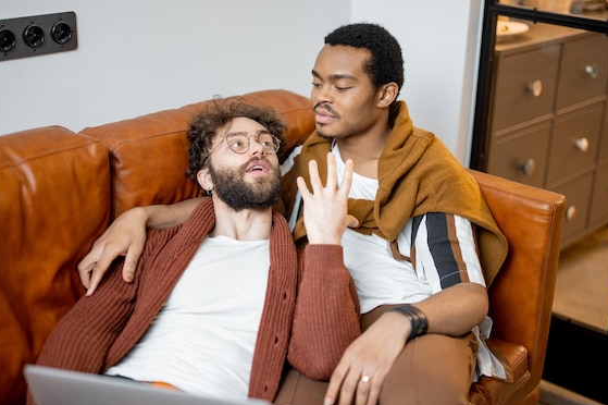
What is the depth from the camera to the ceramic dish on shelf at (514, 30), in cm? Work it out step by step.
Edges: (496, 28), (529, 28)
Physical size parallel to the image plane ~ 10.9 cm
Apparent size = 529 - 496 = 33 px
Focal length ~ 800 px
Distance from the camera = focal length * physical size / apparent size = 800 * 10.9 / 33 = 264.2 cm
